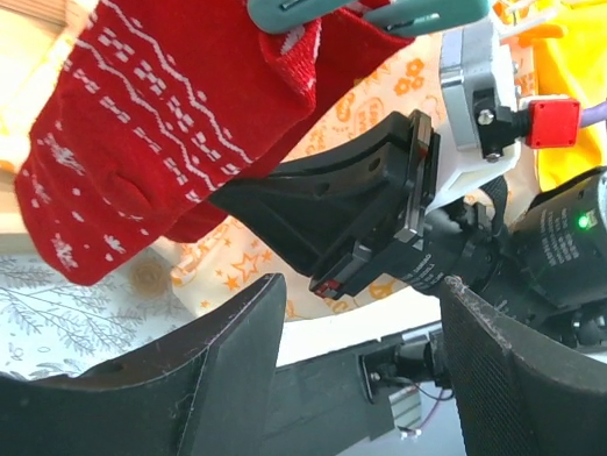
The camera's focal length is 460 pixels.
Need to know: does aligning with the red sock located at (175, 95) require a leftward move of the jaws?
Yes
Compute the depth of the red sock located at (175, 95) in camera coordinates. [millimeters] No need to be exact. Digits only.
172
